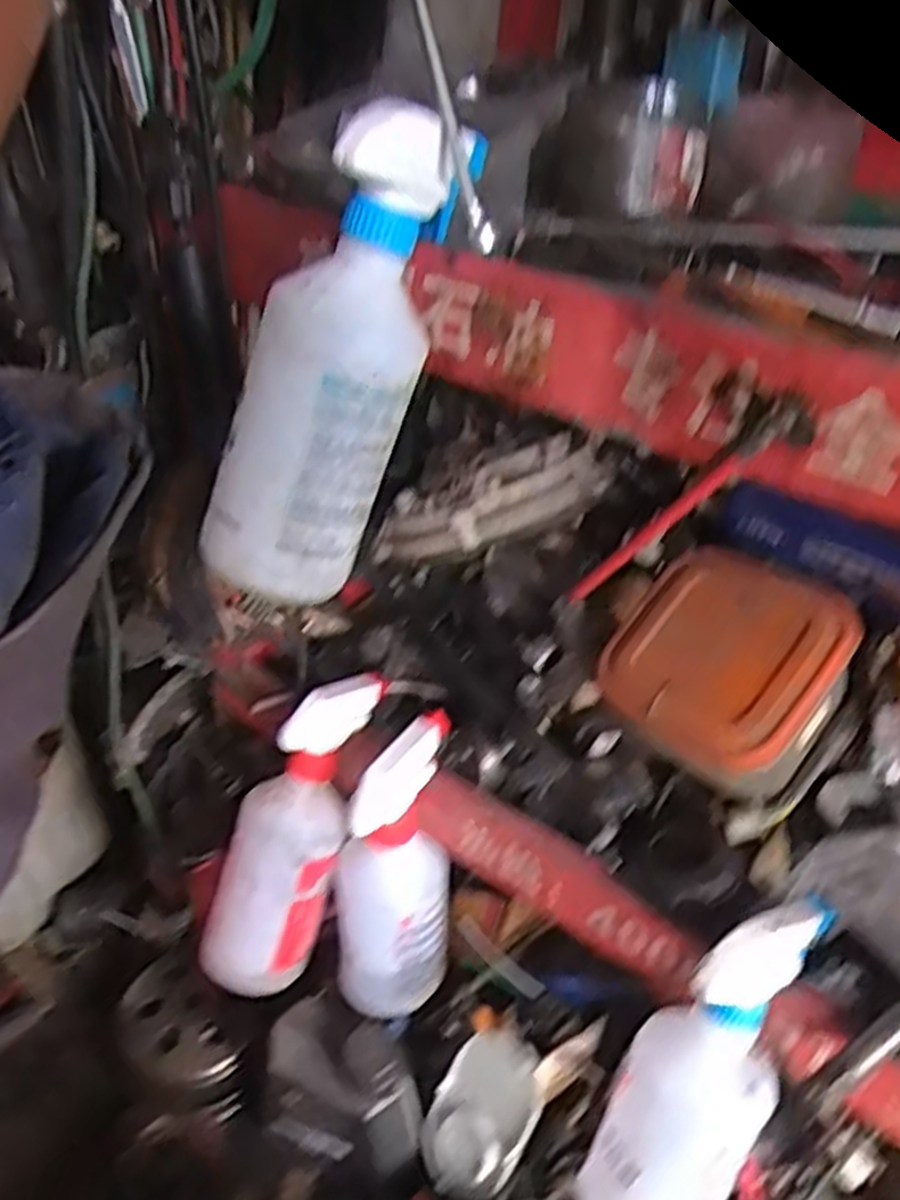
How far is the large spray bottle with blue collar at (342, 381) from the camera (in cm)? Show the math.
Opposite edges: (411, 103), (266, 600)
Real span ~ 22.2 cm
Span in the image = sqrt((411 - 266)**2 + (600 - 103)**2) = 518 px
Focal length ~ 900 px
Depth = focal length * real span / span in the image = 900 * 22.2 / 518 = 38.6 cm
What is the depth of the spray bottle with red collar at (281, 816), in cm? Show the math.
Opposite edges: (335, 681), (241, 996)
Real span ~ 22.0 cm
Span in the image = sqrt((335 - 241)**2 + (996 - 681)**2) = 329 px
Depth = focal length * real span / span in the image = 900 * 22.0 / 329 = 60.2 cm
